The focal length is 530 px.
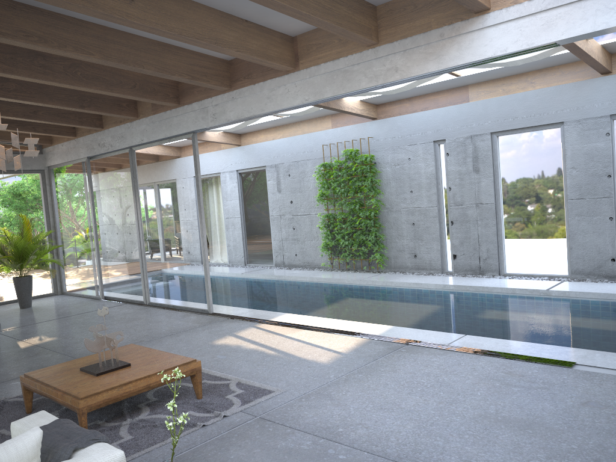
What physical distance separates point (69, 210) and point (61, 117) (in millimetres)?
2575

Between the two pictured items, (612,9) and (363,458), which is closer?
(363,458)

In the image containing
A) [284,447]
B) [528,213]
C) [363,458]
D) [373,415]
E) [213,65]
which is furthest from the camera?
[528,213]

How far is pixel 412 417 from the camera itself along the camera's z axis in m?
3.82

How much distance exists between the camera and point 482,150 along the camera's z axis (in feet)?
30.4

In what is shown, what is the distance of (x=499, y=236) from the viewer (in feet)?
30.3

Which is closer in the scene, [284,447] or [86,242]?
[284,447]

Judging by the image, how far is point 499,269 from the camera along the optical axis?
9.32 m

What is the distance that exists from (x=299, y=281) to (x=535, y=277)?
4470 millimetres

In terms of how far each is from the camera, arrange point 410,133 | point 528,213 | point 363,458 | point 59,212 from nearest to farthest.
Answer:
1. point 363,458
2. point 528,213
3. point 410,133
4. point 59,212

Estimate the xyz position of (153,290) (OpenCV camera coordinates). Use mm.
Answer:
(-2658, 1027, 9153)

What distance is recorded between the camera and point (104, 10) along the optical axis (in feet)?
14.8

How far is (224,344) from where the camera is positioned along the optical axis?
6.25 metres

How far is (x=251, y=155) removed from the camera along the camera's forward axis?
13239mm

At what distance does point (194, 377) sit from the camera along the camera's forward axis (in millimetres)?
4480

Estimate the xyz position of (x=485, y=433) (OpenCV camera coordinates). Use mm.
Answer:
(1159, 1324, 3489)

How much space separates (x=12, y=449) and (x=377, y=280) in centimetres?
793

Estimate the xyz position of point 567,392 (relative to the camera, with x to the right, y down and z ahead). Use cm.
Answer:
(197, 123, 405)

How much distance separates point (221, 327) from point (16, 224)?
6263 millimetres

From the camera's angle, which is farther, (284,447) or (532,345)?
(532,345)

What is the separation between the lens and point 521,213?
898 cm

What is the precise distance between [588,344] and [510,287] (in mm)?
2897

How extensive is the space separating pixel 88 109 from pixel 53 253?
4.61m
